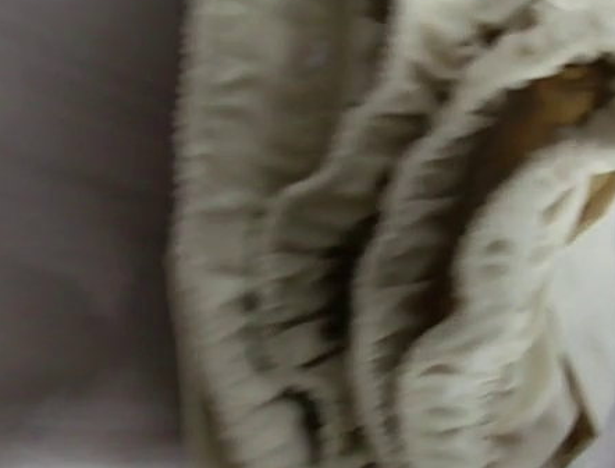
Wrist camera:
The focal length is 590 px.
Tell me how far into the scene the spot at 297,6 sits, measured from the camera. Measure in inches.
The camera is 4.3 in from the spot at 297,6.

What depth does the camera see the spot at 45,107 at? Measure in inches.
About 4.2 in from the camera.

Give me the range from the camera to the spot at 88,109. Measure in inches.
Approximately 4.5 in.

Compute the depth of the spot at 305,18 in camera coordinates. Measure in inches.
About 4.4 in.

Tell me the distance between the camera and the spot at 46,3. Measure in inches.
It's 4.0 in away.

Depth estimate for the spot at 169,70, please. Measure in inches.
The spot at 169,70 sits about 5.0 in away.

